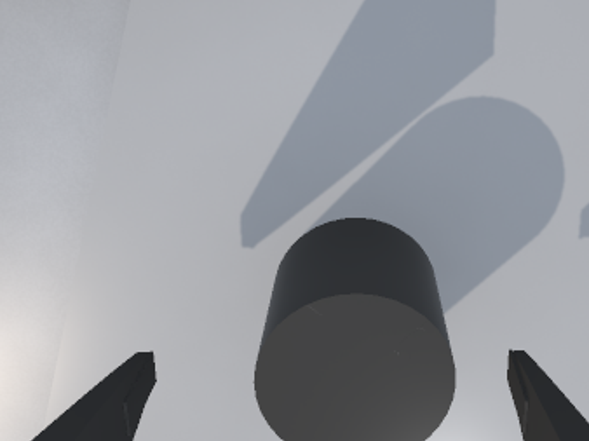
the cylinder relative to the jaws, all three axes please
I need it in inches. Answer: Right 0.2 in, up 0.5 in, back 0.5 in.
